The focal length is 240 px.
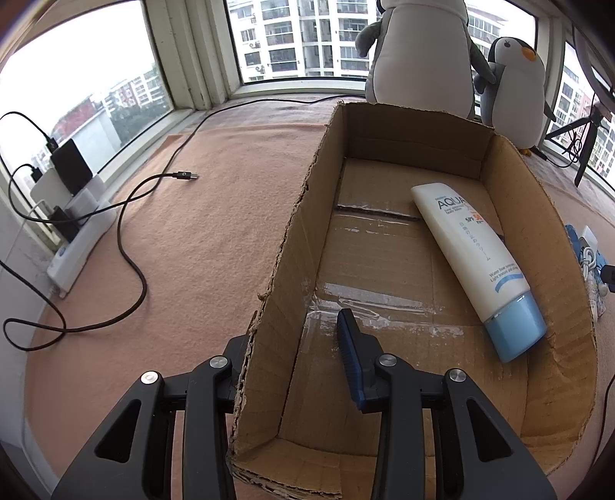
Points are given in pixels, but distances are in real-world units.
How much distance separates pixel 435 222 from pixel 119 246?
283mm

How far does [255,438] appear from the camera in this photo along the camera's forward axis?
0.067m

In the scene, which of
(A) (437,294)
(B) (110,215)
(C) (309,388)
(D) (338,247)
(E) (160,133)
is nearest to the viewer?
(C) (309,388)

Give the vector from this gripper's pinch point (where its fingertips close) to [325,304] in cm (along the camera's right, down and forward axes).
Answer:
(1.4, -0.6, 0.7)

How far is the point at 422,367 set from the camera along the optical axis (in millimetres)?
108

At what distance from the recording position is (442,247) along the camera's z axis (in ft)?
0.448

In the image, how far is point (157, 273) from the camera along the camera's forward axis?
0.553 ft

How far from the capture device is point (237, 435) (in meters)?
0.053

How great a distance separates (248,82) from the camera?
418 mm

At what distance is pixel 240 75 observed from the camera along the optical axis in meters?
0.403

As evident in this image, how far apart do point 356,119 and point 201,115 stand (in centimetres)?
35.9

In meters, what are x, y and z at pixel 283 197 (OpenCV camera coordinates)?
(-0.017, -0.050, 0.202)

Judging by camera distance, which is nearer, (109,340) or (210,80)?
(109,340)

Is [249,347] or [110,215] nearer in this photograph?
[249,347]

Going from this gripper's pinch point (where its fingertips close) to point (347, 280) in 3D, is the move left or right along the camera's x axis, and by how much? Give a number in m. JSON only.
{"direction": "right", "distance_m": 0.028}

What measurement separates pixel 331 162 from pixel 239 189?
99 millimetres

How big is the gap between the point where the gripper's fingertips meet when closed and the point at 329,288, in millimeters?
26

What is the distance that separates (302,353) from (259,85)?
52.1 centimetres

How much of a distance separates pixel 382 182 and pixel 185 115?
427 mm

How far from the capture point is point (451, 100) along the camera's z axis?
0.765 ft

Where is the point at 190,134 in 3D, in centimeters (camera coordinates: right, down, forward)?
(-19.0, -20.6, 33.0)

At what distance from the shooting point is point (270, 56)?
36.3 cm

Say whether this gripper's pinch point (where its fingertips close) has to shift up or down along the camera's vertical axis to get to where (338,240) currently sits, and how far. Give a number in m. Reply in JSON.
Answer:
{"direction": "up", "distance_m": 0.045}

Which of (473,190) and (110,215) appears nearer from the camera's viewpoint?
(473,190)

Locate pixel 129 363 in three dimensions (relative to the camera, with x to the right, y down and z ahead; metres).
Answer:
(-0.126, 0.078, 0.124)

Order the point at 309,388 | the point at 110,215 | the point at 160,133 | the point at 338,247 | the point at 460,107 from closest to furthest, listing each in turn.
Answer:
the point at 309,388 < the point at 338,247 < the point at 110,215 < the point at 460,107 < the point at 160,133

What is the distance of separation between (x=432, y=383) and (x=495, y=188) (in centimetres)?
20.3
